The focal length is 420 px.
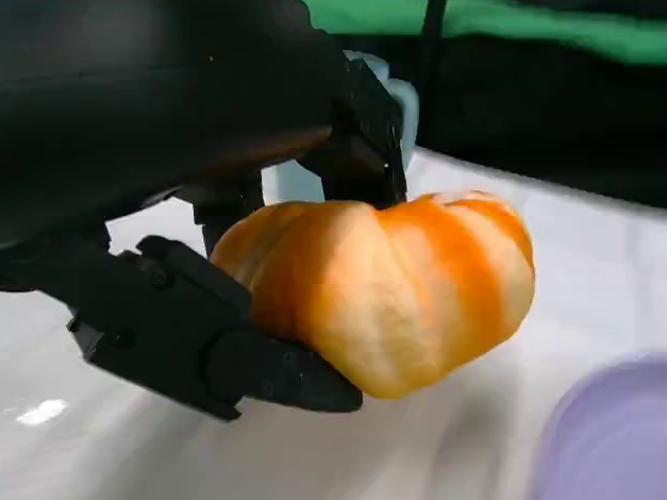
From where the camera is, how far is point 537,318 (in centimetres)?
22.0

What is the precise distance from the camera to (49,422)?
0.165 meters

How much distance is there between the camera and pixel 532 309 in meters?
0.226

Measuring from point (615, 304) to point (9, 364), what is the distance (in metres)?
0.307

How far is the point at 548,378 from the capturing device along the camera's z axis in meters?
0.189

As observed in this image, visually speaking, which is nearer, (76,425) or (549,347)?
(76,425)

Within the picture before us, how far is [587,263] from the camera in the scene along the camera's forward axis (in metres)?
0.261

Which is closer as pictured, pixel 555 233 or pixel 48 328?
pixel 48 328

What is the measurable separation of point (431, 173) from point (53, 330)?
292mm

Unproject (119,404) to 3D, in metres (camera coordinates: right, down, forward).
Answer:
(-0.088, 0.064, 0.172)

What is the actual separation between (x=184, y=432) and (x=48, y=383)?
6.8 cm

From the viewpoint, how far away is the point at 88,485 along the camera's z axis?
146 mm

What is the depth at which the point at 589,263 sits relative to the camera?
26.1cm

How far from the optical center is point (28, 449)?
15.6 centimetres

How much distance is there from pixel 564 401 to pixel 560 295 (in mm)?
80

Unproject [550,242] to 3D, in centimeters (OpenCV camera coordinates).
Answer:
(14.7, -0.5, 28.0)

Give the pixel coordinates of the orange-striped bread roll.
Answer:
[393, 287]

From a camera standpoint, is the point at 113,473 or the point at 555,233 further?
the point at 555,233
